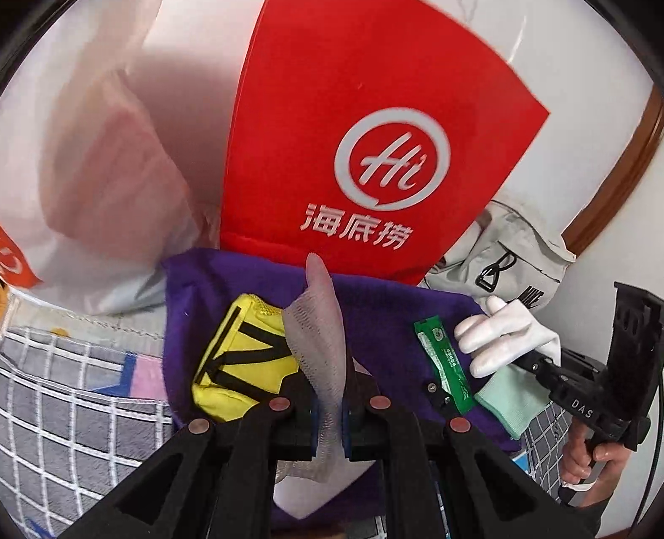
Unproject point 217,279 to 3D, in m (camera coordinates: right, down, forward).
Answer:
(-0.095, 0.007, 0.201)

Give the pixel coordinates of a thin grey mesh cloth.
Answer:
[320,331]

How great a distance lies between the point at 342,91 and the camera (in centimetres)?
12.7

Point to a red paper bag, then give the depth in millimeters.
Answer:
(356, 134), 149 millimeters

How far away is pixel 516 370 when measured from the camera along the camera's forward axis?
0.614 feet

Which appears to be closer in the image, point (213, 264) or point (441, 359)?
point (213, 264)

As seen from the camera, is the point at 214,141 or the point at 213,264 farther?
the point at 214,141

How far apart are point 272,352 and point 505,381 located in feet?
0.716

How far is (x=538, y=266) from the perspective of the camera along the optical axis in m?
0.290

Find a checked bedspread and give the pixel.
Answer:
[70, 399]

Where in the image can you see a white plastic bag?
[91, 163]

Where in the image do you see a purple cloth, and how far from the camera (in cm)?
[390,319], 27.5 cm

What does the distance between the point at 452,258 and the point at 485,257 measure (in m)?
0.048

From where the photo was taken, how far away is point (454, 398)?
23.7cm

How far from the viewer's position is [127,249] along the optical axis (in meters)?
0.130

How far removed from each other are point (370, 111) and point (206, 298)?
0.593 feet

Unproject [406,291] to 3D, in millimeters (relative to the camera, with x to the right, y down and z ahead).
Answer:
(81, 24, 274)

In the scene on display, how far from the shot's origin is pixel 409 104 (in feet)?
0.440

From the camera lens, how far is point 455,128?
0.147m

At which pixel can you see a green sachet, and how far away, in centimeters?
[444, 365], 26.1 centimeters

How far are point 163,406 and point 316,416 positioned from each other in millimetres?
151

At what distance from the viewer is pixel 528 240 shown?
0.868ft

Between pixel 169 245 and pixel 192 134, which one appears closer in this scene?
pixel 169 245
